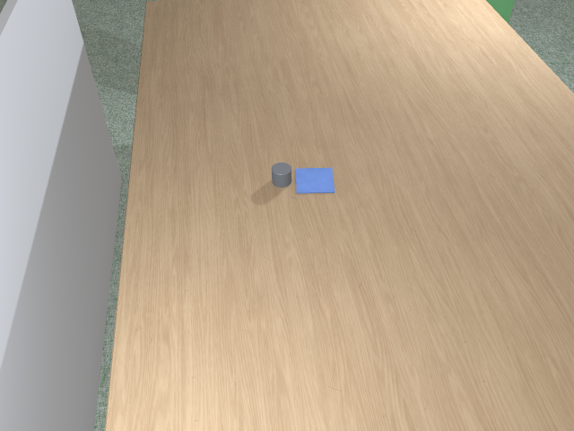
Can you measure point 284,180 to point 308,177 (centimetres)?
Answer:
5
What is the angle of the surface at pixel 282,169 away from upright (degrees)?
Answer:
89
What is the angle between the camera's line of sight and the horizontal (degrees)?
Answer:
44
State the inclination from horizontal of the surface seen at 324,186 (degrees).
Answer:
0
